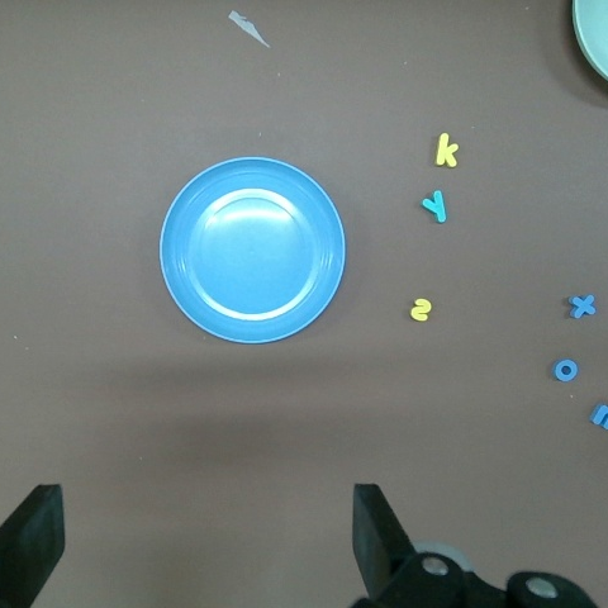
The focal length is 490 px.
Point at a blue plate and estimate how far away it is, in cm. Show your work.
Pixel: (252, 234)
Endpoints: (252, 157), (252, 342)
Size in pixels = 342 - 157 = 185 px
True size ≈ 19.8 cm
Depth = focal length * true size / size in pixels = 490 * 19.8 / 185 = 52.4 cm
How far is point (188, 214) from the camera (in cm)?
53.1
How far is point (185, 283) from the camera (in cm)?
53.8
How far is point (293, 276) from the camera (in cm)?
54.2
